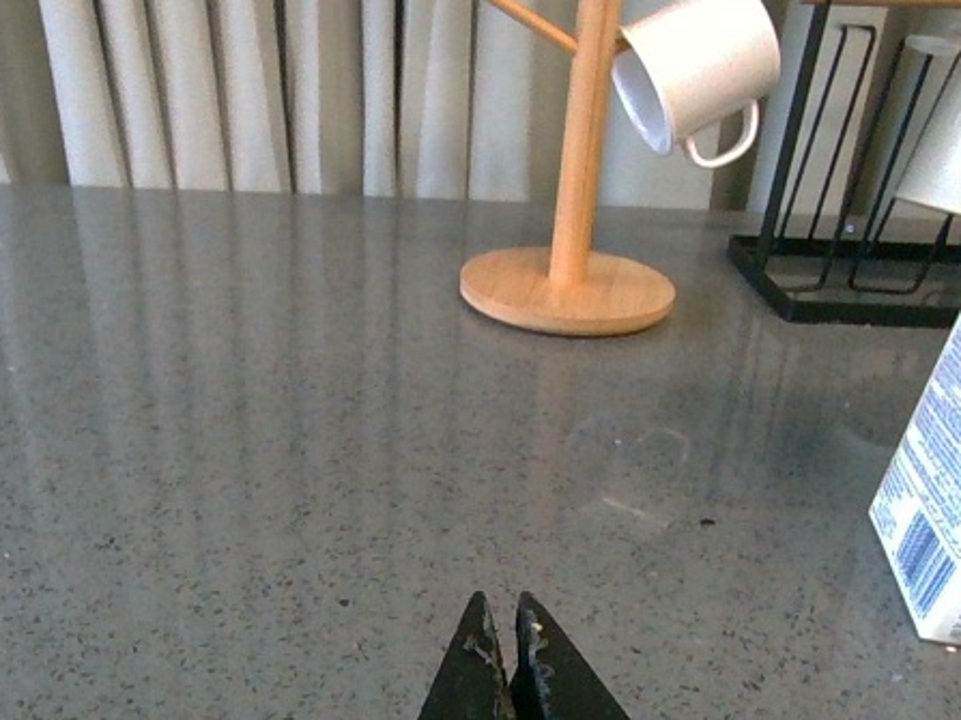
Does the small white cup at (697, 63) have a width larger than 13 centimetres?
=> no
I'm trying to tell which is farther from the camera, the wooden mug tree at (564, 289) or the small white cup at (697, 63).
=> It's the wooden mug tree.
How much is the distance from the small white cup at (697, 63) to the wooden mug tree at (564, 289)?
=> Around 13.8 centimetres.
